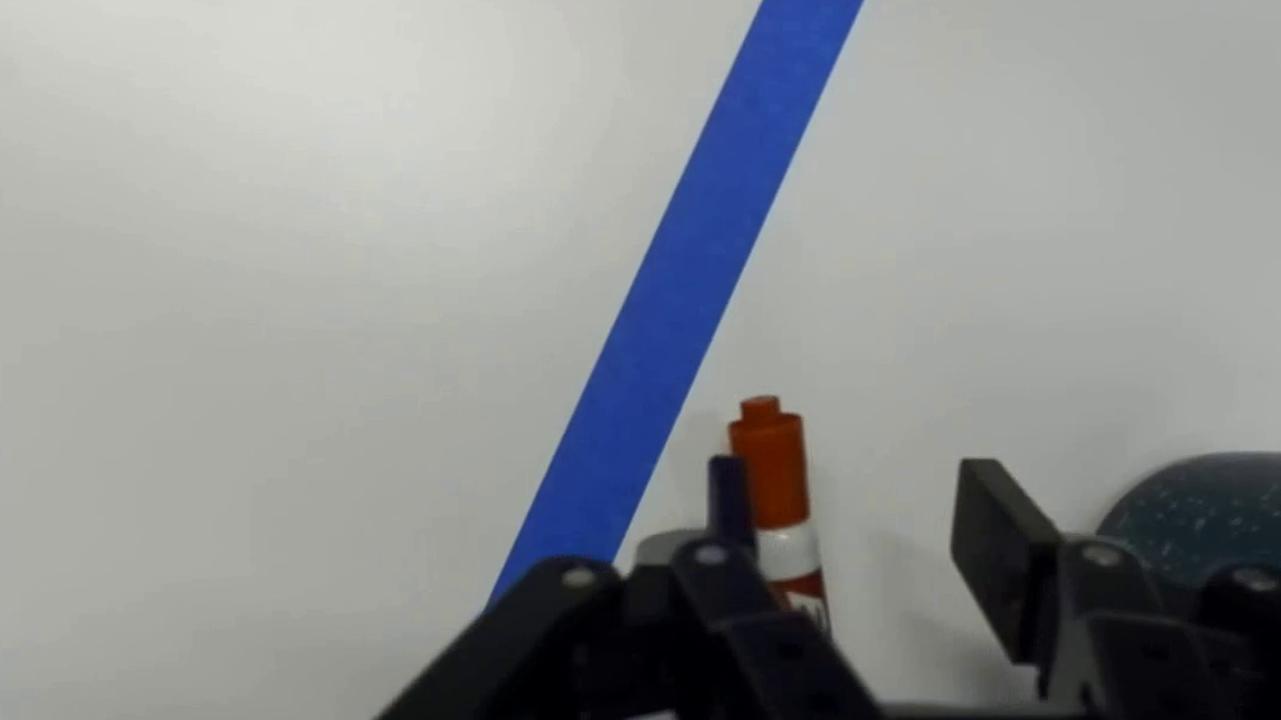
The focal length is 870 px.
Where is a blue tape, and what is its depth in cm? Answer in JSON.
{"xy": [636, 389], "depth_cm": 21.2}
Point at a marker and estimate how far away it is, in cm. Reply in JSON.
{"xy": [768, 430], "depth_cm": 20.5}
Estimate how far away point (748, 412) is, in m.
0.213
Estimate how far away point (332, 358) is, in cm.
19.8
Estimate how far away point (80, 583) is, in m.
0.189
